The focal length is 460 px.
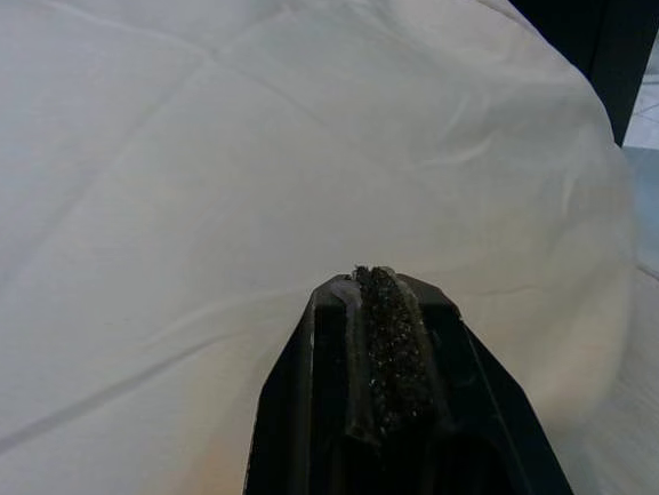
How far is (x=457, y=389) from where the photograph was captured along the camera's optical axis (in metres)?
0.064

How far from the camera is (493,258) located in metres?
0.155

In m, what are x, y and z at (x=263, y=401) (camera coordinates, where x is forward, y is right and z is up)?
(0.070, -0.010, -0.023)

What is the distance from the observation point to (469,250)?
6.02 inches

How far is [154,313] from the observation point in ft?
0.347

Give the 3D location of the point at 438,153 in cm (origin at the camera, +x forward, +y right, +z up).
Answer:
(16.1, 3.7, 3.2)

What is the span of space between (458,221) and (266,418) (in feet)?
0.355

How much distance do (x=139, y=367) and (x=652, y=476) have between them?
70.9 cm

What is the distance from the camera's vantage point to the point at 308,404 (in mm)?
63

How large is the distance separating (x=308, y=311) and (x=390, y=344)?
0.054 feet

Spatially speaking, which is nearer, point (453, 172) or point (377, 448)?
point (377, 448)

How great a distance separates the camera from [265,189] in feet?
0.435

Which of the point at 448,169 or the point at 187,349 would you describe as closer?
the point at 187,349

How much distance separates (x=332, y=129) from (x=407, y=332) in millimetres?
90

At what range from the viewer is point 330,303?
8.0cm

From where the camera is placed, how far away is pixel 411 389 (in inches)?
2.49

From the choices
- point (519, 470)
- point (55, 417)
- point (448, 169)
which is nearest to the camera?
point (519, 470)

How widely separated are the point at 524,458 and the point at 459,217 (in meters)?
0.105

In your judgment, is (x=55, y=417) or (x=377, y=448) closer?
(x=377, y=448)

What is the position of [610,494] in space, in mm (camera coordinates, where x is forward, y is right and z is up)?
(578, 346, -304)

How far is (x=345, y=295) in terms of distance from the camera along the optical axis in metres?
0.082

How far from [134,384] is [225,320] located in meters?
0.023

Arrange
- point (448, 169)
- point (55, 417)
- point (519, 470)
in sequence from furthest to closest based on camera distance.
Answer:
1. point (448, 169)
2. point (55, 417)
3. point (519, 470)
